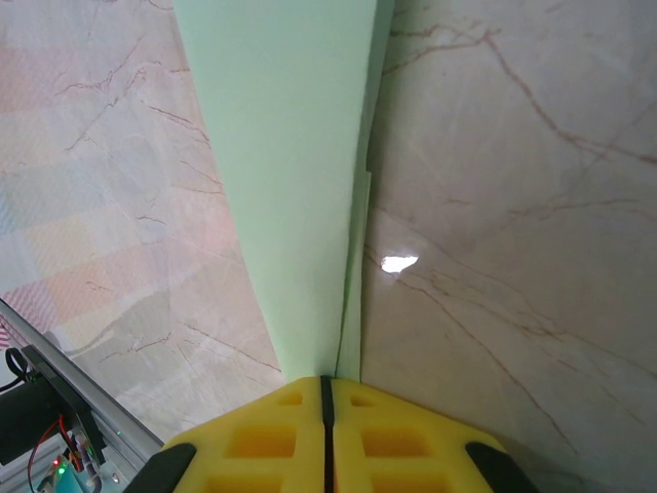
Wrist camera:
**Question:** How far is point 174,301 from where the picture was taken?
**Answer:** approx. 5.4 inches

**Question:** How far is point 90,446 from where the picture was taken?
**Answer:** approx. 14.4 inches

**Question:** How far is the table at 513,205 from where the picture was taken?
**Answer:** approx. 2.0 inches

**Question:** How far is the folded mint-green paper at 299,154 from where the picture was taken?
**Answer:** approx. 2.8 inches

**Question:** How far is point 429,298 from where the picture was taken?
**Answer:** approx. 2.6 inches

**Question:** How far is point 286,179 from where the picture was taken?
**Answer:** approx. 3.0 inches

